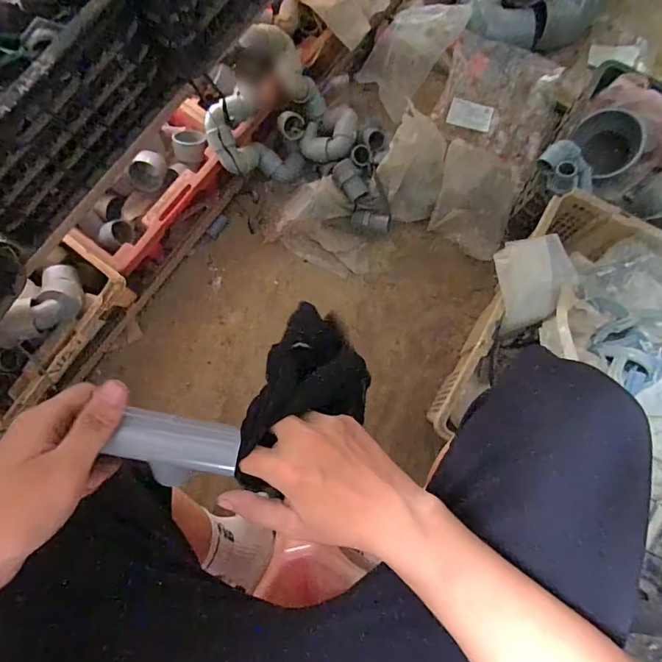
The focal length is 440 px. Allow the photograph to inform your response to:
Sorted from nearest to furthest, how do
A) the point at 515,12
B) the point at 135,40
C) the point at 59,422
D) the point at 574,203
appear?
the point at 59,422 → the point at 135,40 → the point at 574,203 → the point at 515,12

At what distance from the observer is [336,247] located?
96.6cm

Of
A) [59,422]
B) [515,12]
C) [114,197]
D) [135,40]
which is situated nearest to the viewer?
[59,422]

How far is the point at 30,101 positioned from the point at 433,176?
28.16 inches

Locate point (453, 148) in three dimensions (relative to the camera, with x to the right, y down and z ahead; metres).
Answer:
(0.268, -0.400, 0.967)

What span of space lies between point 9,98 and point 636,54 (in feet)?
3.99

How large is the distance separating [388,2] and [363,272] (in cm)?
65.8

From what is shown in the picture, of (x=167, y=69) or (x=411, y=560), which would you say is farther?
(x=167, y=69)

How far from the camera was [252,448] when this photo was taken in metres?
0.29

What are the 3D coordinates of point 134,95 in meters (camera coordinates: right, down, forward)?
(-0.249, -0.299, 0.561)

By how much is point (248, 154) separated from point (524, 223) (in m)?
0.57

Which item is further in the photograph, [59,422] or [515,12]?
[515,12]

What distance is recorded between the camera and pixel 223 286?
0.98 meters

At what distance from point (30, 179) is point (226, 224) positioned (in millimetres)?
491

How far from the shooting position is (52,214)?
0.58m

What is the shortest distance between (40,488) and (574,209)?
2.836 feet

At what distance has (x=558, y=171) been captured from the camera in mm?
792

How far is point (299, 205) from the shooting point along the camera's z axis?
91.4 cm

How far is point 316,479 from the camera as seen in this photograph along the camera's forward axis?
0.28 metres

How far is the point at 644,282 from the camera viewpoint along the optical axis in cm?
71.0

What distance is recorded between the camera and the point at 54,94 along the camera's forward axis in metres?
0.47

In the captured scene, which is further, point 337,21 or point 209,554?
point 337,21

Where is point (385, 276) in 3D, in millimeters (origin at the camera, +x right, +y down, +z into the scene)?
(119, -119, 977)
